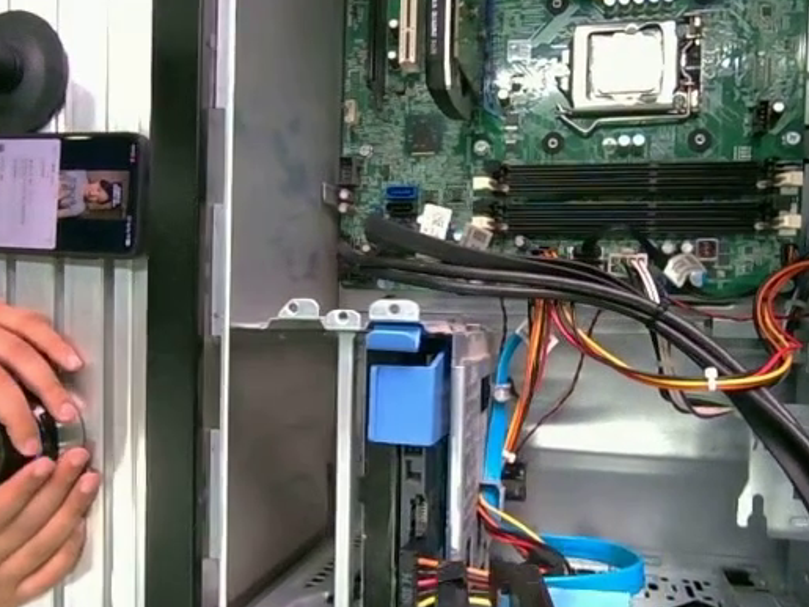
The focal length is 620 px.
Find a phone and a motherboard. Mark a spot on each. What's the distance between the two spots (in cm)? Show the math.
Phone: pixel (62, 194), depth ≈ 40.7 cm
Motherboard: pixel (585, 107), depth ≈ 32.9 cm
Difference in the image plane ≈ 33.0 cm
Depth difference = 40.7 - 32.9 = 7.8 cm
Distance = √(difference in the image plane² + depth difference²) = √(33.0² + 7.8²) = 33.9 cm
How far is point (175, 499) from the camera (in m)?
0.208
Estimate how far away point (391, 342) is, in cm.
20.5
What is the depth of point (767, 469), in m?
0.278
